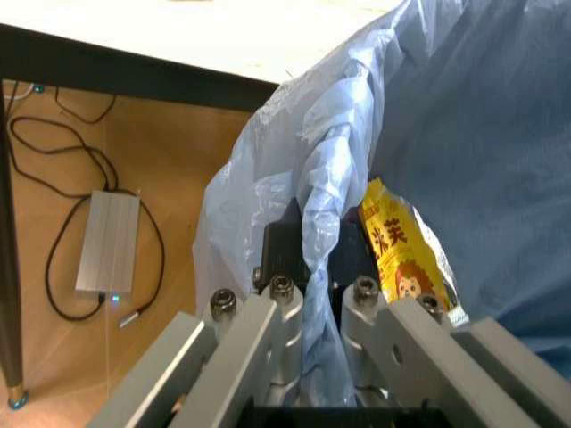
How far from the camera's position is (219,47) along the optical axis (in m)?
0.246

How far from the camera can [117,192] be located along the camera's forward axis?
929mm

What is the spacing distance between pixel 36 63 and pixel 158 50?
8.1cm

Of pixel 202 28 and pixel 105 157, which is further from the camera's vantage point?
pixel 105 157

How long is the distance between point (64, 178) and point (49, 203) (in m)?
0.077

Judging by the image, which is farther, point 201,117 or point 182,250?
point 201,117

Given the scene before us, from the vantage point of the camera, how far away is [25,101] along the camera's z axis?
91.4 cm

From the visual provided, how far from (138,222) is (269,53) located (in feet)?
2.612

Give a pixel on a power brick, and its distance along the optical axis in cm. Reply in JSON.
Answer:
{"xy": [106, 242], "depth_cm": 81.9}

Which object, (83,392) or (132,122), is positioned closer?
(83,392)

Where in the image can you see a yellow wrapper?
(397, 245)

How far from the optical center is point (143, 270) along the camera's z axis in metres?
0.868

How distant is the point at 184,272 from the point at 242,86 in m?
0.748

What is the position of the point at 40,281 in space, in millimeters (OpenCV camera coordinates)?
(-629, 122, 739)

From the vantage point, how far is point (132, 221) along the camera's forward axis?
34.69 inches

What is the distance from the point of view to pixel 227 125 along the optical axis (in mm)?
1294

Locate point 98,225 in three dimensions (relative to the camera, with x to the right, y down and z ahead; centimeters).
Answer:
(-53.4, 1.5, 82.6)

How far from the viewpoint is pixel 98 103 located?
40.44 inches

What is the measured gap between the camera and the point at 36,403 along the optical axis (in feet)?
2.125
